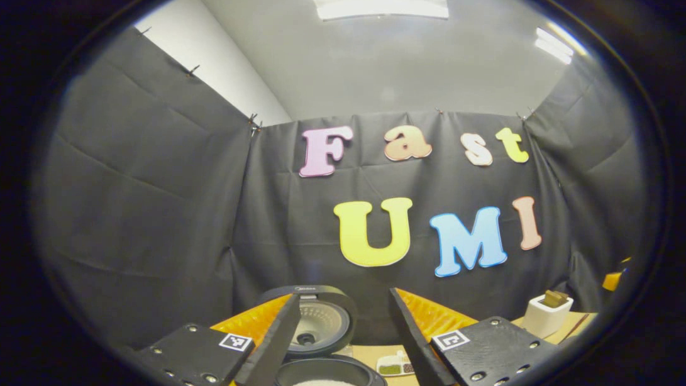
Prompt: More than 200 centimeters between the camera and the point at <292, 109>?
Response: Yes.

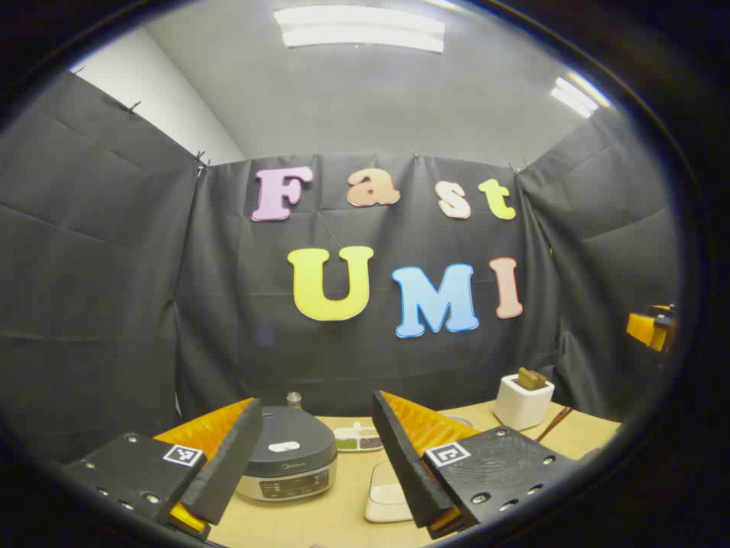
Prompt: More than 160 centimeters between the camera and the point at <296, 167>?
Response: No.

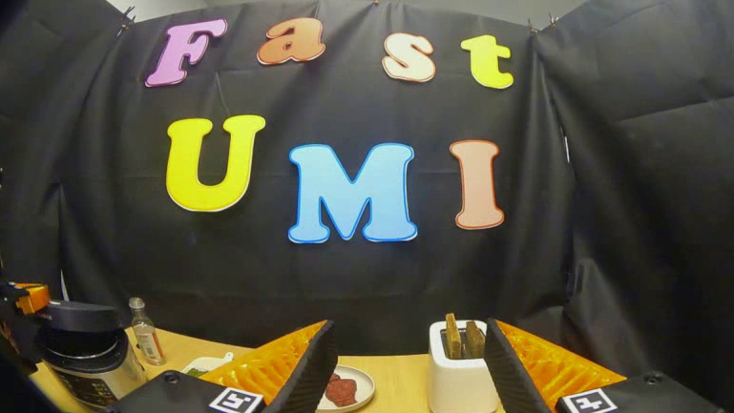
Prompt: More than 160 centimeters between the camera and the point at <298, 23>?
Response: No.

